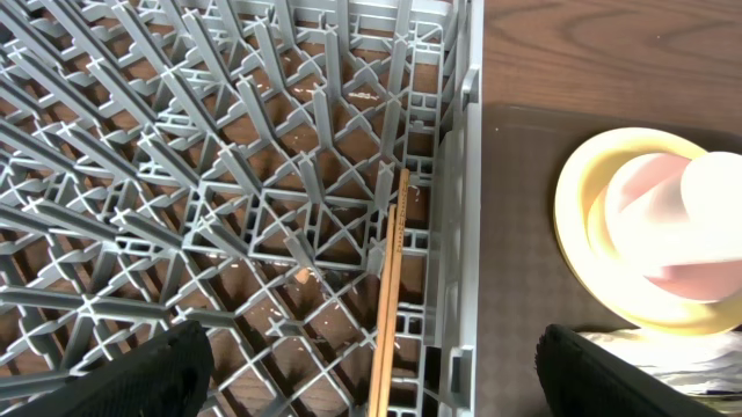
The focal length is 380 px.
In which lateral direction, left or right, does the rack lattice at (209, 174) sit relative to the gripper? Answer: left
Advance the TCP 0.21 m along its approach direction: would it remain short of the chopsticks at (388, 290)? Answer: No
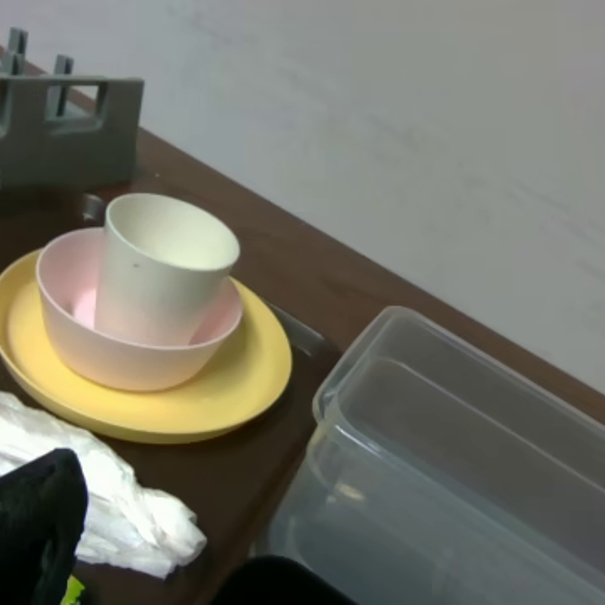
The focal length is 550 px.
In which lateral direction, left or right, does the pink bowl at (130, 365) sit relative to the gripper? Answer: left
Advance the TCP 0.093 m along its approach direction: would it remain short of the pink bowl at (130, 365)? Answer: Yes
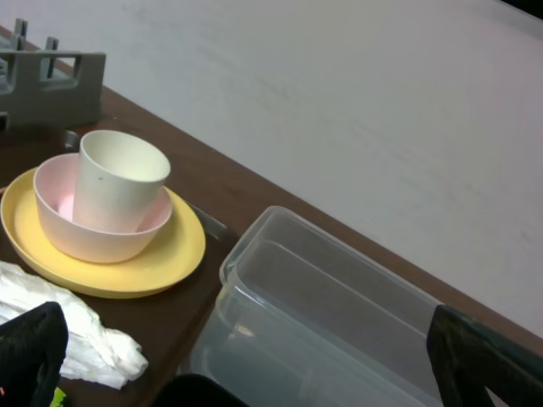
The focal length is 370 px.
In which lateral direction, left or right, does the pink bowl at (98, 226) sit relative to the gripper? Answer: left
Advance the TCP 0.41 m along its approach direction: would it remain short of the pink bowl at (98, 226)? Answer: No
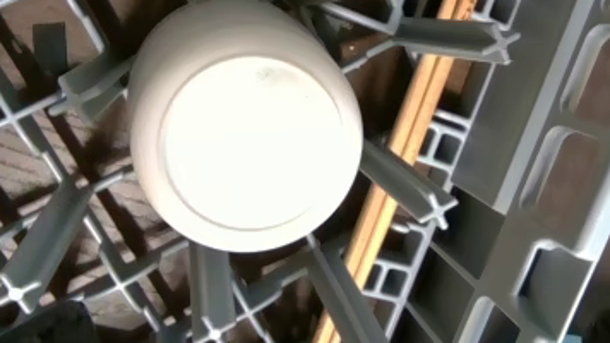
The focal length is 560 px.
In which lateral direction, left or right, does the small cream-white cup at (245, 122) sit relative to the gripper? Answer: left
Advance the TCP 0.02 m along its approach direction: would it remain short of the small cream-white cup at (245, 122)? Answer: Yes
